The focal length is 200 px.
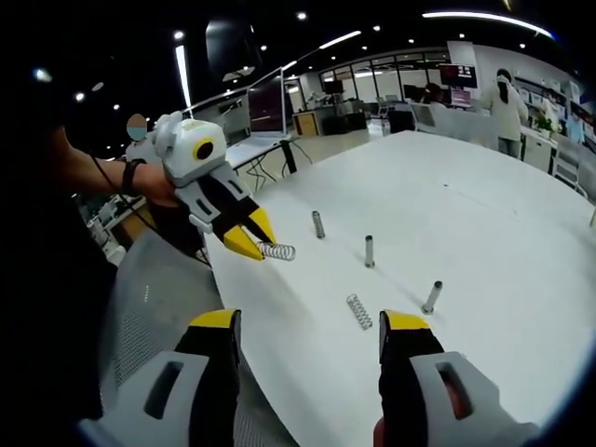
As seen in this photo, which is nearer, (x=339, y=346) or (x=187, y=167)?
(x=187, y=167)

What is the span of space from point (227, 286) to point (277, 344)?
0.160 m

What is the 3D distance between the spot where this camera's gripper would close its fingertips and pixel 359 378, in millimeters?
129

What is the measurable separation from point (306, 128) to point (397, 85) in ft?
9.997

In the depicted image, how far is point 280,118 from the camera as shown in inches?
21.89

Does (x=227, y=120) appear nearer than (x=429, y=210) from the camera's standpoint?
No

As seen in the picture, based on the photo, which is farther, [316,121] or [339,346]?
[316,121]

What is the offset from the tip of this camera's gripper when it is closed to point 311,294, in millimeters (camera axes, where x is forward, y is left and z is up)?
(160, -4, -39)

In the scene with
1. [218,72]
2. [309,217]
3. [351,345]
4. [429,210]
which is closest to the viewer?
[351,345]

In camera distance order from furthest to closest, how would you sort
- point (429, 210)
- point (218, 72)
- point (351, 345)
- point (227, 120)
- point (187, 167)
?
point (227, 120)
point (218, 72)
point (429, 210)
point (351, 345)
point (187, 167)

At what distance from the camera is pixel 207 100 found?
4.655 meters

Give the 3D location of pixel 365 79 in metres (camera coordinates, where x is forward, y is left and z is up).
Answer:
(4.471, -1.778, 4.426)

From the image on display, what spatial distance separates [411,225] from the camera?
34.7 centimetres

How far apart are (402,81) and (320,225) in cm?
619.4

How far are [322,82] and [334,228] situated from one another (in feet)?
21.097

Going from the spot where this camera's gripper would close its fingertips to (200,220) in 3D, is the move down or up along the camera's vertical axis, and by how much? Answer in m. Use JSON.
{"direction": "up", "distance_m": 0.070}

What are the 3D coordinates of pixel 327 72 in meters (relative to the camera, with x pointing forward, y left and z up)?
(4.743, -0.671, 4.877)

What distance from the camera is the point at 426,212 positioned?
1.192ft

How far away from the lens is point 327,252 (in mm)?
350

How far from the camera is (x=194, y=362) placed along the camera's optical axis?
2.06 inches

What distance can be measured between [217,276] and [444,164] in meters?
0.746

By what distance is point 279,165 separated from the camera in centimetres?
331.6

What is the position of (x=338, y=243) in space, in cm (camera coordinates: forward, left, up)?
(36.2, -6.0, -2.9)

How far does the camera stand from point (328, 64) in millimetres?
4575

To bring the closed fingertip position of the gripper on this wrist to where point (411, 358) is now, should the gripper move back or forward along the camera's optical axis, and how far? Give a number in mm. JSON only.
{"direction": "back", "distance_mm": 67}

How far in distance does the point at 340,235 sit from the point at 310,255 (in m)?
0.073

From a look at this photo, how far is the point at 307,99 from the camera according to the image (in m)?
5.013
